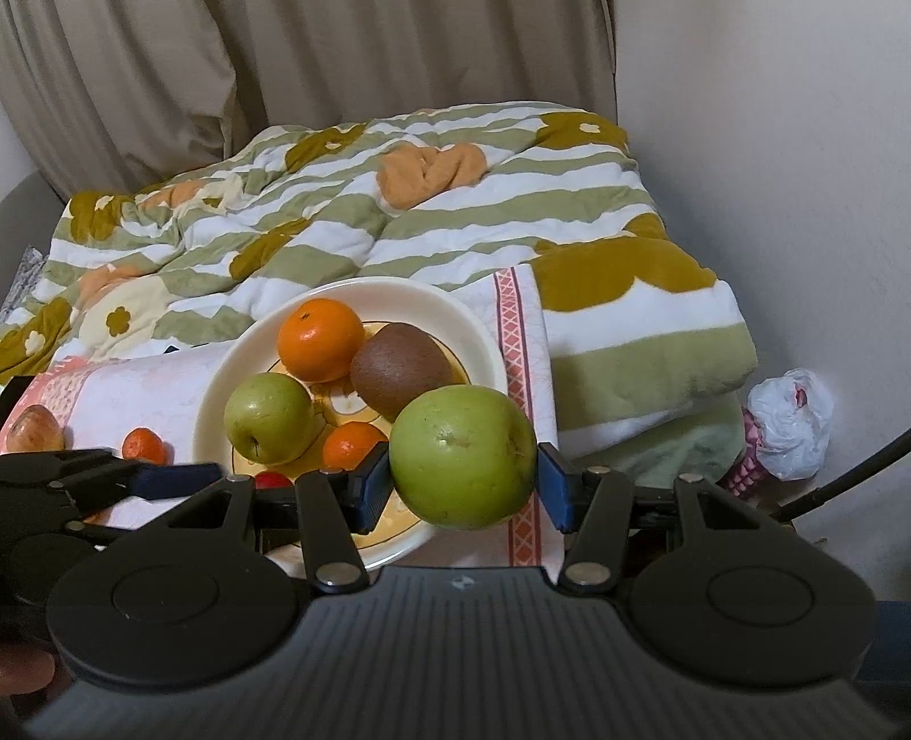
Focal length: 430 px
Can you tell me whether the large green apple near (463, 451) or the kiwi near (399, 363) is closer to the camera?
large green apple

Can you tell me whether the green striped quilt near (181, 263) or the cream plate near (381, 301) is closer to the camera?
cream plate

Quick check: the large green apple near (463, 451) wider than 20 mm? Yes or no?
Yes.

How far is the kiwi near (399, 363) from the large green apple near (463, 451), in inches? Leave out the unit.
4.9

